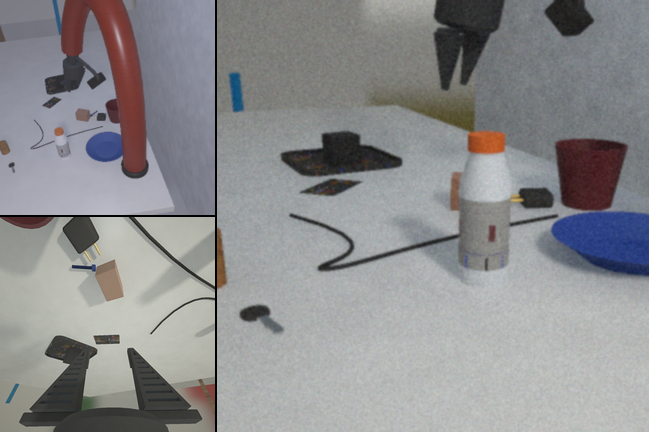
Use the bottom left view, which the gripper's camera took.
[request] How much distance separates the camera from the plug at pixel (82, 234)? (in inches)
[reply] The plug at pixel (82, 234) sits about 5.9 in away.
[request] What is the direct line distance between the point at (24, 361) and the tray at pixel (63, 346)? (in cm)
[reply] Looks like 29.1 cm.
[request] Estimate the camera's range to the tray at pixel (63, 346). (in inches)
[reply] About 16.0 in from the camera.
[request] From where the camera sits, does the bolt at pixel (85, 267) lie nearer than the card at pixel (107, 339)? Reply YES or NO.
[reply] YES
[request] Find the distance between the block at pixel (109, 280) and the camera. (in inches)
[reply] Around 6.9 in.
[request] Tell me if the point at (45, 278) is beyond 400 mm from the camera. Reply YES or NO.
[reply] NO
